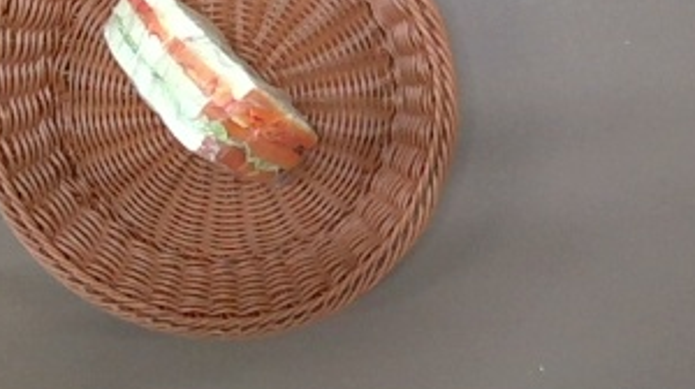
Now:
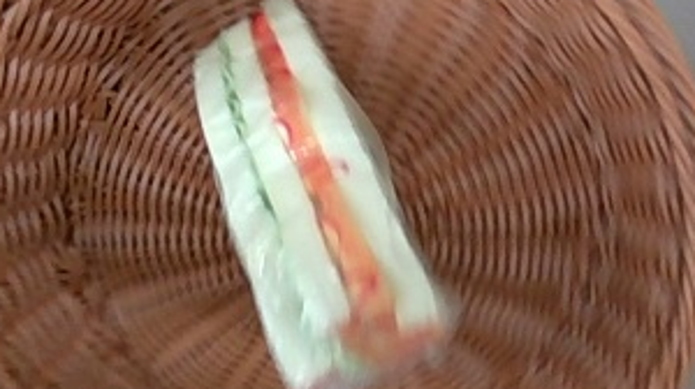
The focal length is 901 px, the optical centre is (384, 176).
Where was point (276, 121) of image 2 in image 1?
[150, 34]
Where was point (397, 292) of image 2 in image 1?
[229, 83]
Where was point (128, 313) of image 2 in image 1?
[127, 210]
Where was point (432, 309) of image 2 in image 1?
[250, 84]
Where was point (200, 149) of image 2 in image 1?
[127, 85]
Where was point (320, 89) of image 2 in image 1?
[168, 8]
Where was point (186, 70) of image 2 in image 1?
[101, 39]
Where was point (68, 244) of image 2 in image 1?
[75, 177]
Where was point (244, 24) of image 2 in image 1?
out of view
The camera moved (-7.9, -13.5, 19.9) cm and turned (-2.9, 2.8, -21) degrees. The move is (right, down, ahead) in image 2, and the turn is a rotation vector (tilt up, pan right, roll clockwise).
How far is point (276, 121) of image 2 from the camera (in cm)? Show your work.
Match in image 1: (150, 34)
Lens distortion: small
With the camera's turn undone = (150, 34) rotated by (2.9, -2.8, 21) degrees = (177, -99)
Parallax in y = -99 - 121 = -220 px
Pixels from centre = -99 - 176 = -275 px
Depth = (focal length · move down - pixels from centre · move ahead) / parallax = (901 · (-13.5) - (-275) · 19.9) / (-220) = (-12163.5 - (-5472.5)) / (-220) = -6691 / (-220) = 30.4 cm
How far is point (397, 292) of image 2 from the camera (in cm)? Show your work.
Match in image 1: (229, 83)
Lens distortion: small
With the camera's turn undone = (229, 83) rotated by (2.9, -2.8, 21) degrees = (236, -22)
Parallax in y = -22 - 292 = -314 px
Pixels from centre = -22 - 176 = -198 px
Depth = (focal length · move down - pixels from centre · move ahead) / parallax = (901 · (-13.5) - (-198) · 19.9) / (-314) = (-12163.5 - (-3940.2)) / (-314) = -8223.3 / (-314) = 26.2 cm
